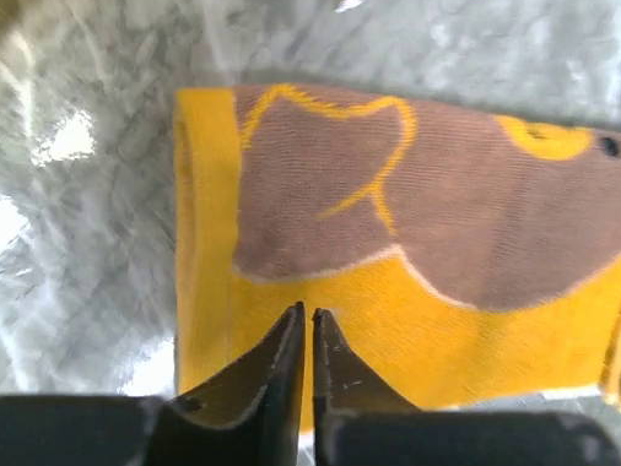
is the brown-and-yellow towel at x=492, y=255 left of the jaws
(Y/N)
N
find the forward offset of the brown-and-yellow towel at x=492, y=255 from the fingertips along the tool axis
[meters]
0.041
